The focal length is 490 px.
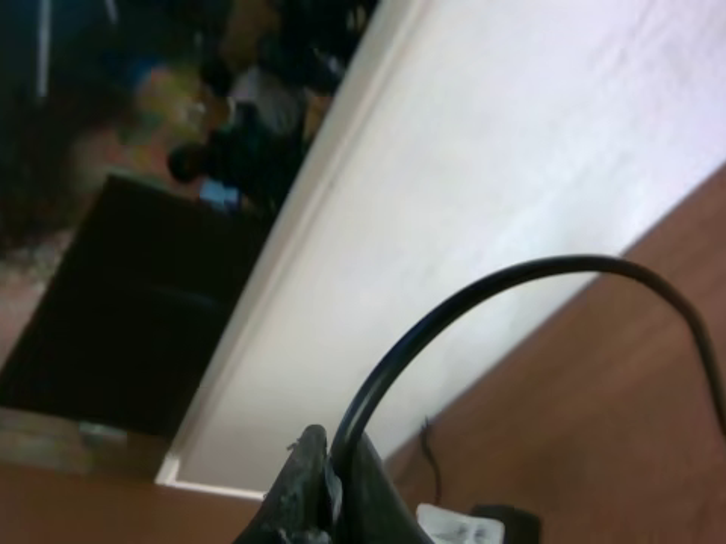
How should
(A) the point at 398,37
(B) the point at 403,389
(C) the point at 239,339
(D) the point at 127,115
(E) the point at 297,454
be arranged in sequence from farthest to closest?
1. (D) the point at 127,115
2. (B) the point at 403,389
3. (C) the point at 239,339
4. (A) the point at 398,37
5. (E) the point at 297,454

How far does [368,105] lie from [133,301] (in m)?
0.963

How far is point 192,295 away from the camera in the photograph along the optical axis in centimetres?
129.3

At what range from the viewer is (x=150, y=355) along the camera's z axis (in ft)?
3.758

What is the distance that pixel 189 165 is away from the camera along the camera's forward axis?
2.295 metres

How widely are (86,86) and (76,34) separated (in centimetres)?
30.0

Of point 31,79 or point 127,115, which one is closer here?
point 31,79

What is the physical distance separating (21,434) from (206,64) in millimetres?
2120

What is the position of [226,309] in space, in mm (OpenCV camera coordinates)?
(-372, 100, 1315)

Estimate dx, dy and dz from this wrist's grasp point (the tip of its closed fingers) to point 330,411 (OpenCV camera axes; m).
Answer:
(-0.052, 0.205, 0.747)

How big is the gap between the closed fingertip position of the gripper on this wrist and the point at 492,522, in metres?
0.219

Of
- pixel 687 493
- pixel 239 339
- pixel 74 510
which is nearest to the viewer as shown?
pixel 687 493

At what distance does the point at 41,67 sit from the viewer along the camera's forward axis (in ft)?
8.987

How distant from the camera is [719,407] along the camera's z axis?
0.460 metres

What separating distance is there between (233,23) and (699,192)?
2669mm

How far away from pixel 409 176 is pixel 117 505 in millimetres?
872

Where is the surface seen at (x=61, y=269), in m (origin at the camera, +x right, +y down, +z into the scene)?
(-0.739, -0.006, 1.162)

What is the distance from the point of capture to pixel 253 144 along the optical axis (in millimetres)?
2285

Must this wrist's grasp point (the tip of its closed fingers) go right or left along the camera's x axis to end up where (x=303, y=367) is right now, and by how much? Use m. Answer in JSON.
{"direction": "left", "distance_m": 0.087}

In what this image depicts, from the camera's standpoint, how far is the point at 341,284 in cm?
62.5

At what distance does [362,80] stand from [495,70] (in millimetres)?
122

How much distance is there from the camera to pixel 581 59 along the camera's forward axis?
447mm

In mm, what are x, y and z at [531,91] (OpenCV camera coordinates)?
(157, -169, 463)

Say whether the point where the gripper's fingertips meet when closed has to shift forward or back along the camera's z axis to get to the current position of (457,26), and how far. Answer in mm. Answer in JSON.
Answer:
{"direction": "forward", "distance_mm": 324}

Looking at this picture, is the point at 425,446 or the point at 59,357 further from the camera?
the point at 59,357

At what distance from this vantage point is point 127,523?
0.920 meters
